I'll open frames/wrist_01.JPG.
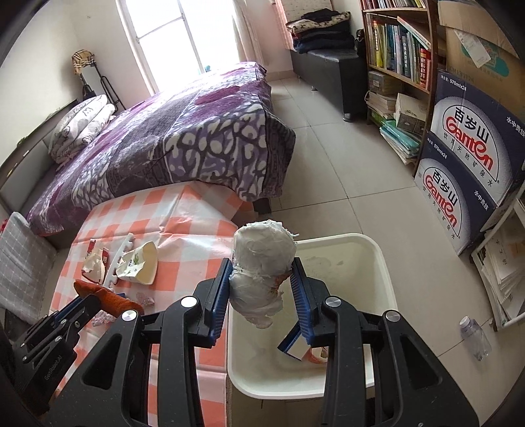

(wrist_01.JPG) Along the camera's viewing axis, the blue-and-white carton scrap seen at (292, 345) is 389 millimetres out.
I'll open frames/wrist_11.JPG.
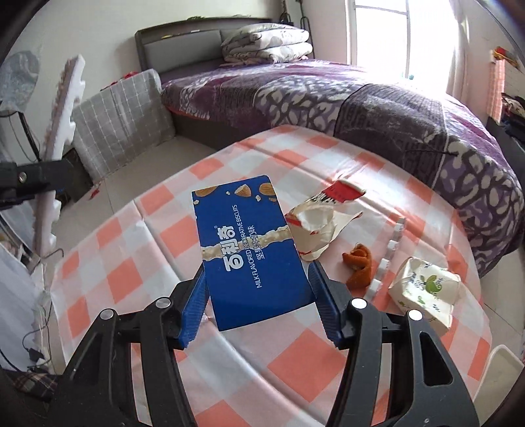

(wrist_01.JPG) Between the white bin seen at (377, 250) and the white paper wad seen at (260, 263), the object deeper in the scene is the white bin.
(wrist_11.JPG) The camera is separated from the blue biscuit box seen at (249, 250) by 111 millimetres.
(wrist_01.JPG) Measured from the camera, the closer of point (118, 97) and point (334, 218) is point (334, 218).
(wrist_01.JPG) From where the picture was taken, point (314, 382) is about 319 millimetres away.
